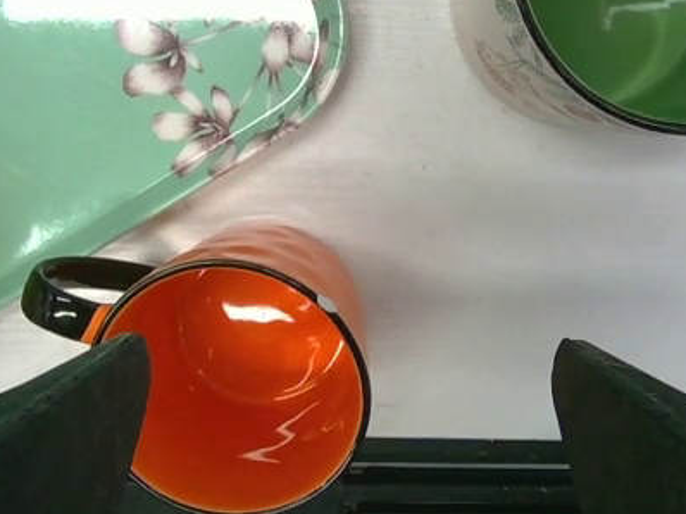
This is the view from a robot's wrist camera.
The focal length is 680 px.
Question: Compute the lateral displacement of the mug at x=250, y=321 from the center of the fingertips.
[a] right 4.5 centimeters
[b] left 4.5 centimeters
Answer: b

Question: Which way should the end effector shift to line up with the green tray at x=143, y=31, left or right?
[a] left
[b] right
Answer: a

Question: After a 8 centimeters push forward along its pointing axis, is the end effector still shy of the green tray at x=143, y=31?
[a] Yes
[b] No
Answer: a

